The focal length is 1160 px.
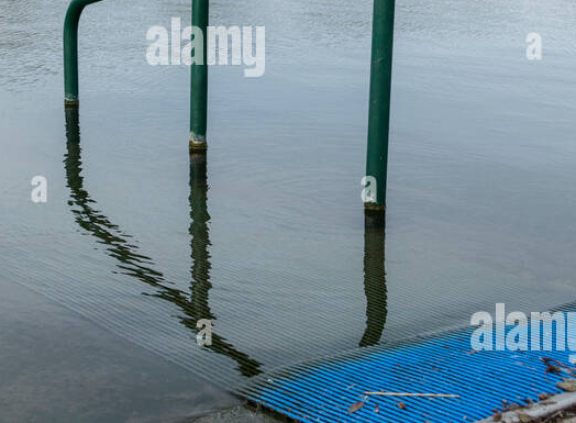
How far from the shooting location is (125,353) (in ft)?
12.9

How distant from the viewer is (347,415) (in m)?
3.24

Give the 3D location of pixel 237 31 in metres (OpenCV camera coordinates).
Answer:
(-0.46, -1.66, 10.55)

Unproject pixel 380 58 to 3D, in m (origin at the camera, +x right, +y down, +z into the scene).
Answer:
(0.38, -0.63, 4.80)

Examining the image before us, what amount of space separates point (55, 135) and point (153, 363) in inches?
122

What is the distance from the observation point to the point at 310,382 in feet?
11.7

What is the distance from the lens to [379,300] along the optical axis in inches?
172

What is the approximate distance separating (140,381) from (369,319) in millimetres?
915

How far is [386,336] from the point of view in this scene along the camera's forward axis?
404cm

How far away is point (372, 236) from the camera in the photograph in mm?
5013

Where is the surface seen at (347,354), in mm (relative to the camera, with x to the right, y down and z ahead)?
(193, 464, 3878)

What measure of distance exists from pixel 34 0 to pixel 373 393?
10003 millimetres

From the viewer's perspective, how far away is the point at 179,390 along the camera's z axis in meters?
3.63

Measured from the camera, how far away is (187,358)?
3882 millimetres

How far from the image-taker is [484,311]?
422 centimetres
